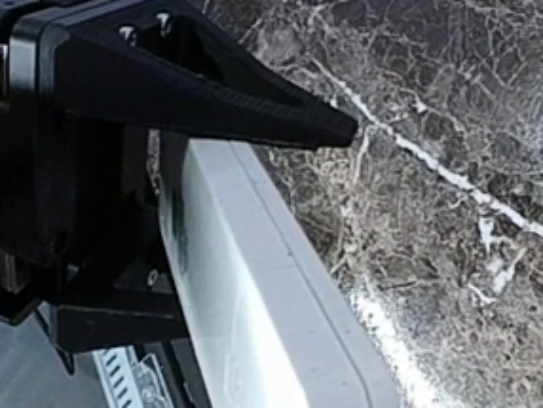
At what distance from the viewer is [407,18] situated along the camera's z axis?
42.7 centimetres

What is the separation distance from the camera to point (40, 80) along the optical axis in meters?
0.150

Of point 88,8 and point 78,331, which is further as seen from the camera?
point 78,331

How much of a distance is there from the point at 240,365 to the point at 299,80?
1.243 ft

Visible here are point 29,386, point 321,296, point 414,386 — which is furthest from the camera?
point 29,386

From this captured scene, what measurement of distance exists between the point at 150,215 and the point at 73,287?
0.039 metres

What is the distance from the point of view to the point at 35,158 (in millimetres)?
161

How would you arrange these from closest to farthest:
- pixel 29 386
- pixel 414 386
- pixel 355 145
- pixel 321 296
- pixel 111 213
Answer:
pixel 321 296
pixel 111 213
pixel 414 386
pixel 355 145
pixel 29 386

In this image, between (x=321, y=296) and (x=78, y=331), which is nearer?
(x=321, y=296)

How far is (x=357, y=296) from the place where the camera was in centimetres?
39.3

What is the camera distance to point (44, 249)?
176mm

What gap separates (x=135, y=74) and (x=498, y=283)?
0.827 feet

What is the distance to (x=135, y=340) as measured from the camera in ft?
0.622

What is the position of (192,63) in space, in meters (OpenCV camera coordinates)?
(-0.024, -0.042, 0.190)

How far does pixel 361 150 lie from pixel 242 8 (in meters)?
0.206

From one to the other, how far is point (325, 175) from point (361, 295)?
0.089m

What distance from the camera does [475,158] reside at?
365 mm

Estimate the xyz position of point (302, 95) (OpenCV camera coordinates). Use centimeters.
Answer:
(0.8, -3.0, 17.6)

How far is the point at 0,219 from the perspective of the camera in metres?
0.174

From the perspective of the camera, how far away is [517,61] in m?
0.361

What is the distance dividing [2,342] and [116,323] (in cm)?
55.8

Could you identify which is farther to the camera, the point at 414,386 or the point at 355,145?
the point at 355,145

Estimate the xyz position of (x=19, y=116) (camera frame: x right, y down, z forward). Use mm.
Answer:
(-64, -22, 156)
